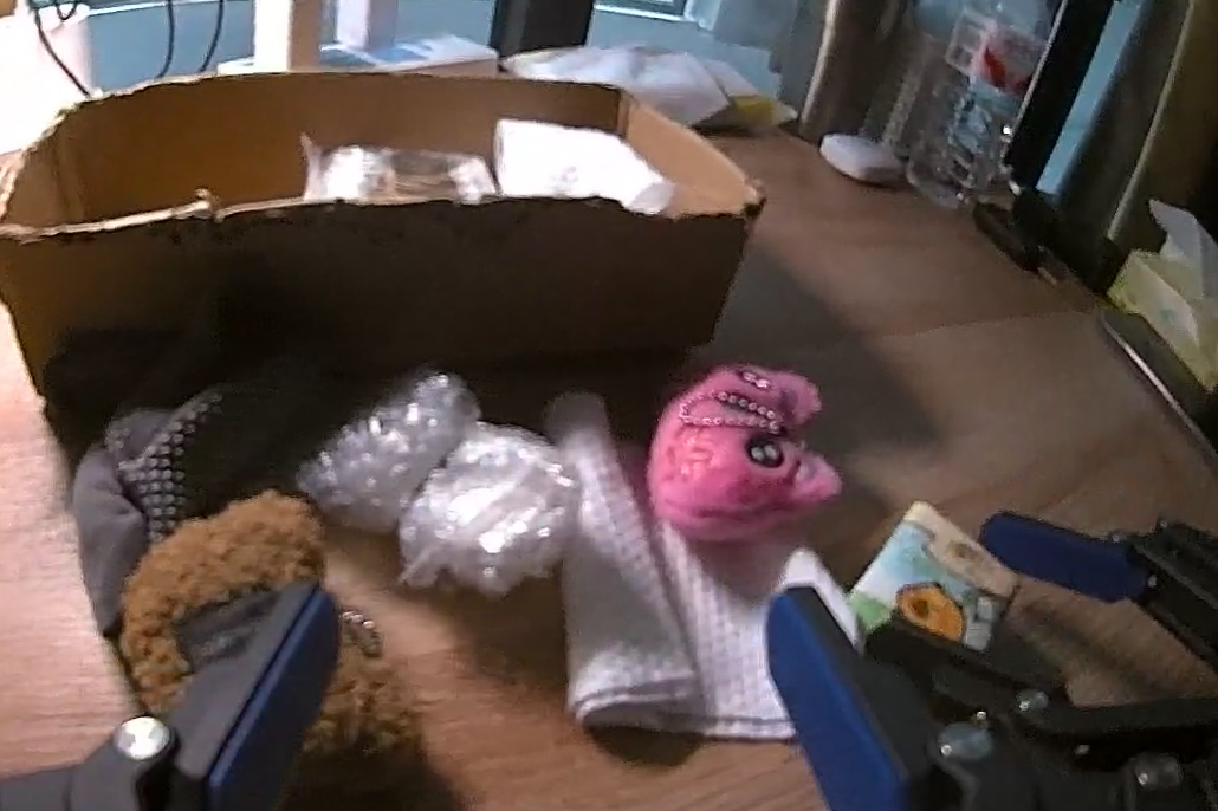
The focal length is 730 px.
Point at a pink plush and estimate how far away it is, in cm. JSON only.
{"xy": [731, 466], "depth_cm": 19.3}
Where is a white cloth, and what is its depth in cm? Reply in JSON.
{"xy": [666, 621], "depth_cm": 18.0}
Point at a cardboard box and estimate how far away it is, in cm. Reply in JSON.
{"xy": [403, 279], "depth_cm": 21.3}
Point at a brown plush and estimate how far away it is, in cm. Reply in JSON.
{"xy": [265, 542], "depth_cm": 15.4}
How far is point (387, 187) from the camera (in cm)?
25.8
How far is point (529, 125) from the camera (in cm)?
30.5
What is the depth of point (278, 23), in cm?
36.3
